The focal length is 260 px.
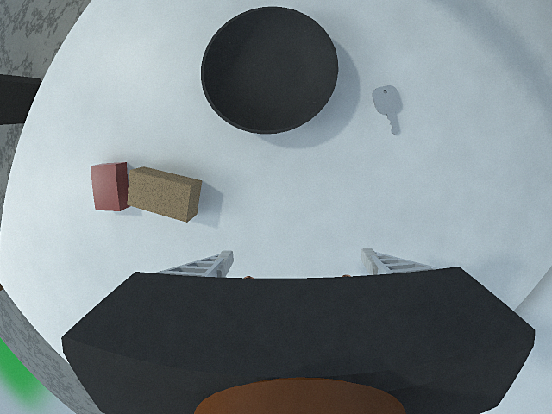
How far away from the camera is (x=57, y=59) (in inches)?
9.13

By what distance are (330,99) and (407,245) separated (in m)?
0.175

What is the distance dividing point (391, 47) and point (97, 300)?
50.5cm

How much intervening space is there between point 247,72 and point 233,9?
7.8 cm

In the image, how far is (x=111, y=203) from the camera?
25.2cm

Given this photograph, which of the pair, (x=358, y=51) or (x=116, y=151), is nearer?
(x=358, y=51)

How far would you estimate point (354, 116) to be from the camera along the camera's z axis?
232 mm

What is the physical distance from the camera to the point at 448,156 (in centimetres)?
23.2

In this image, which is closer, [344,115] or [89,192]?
[344,115]

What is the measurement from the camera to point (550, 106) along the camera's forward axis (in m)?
0.194

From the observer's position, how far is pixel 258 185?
0.256 m

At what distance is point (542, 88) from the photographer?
19.0 cm

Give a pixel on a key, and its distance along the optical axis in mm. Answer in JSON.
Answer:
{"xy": [387, 104], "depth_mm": 222}

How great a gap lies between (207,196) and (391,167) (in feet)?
0.618

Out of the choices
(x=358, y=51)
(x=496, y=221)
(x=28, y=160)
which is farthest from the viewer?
(x=28, y=160)

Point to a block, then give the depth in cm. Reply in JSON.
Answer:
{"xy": [109, 186], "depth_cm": 24.7}

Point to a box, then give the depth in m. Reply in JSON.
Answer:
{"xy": [164, 193], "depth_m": 0.235}

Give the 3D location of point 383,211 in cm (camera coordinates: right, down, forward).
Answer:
(11.0, 0.5, 25.3)

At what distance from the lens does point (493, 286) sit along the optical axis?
266 millimetres

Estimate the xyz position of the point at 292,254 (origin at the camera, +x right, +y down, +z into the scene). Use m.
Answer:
(0.018, 0.051, 0.272)

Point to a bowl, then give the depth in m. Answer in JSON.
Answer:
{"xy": [269, 70], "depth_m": 0.223}
